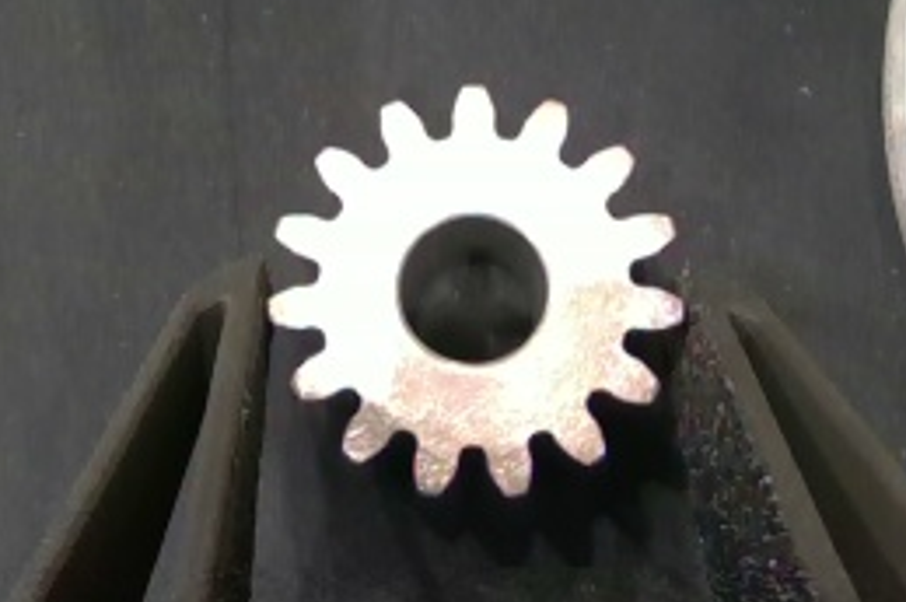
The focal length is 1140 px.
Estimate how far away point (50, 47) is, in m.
0.145
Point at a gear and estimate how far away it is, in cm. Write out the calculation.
Position in the image: (477, 201)
Opposite edges: (310, 284), (677, 299)
Span in pixels = √((677 − 310)² + (299 − 284)²) = 367 px
Real span ≈ 3.8 cm
Depth = focal length × real span ÷ span in pixels = 1140 × 3.8 ÷ 367 = 11.8 cm
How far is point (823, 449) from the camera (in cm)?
9.6
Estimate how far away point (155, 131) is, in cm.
14.3
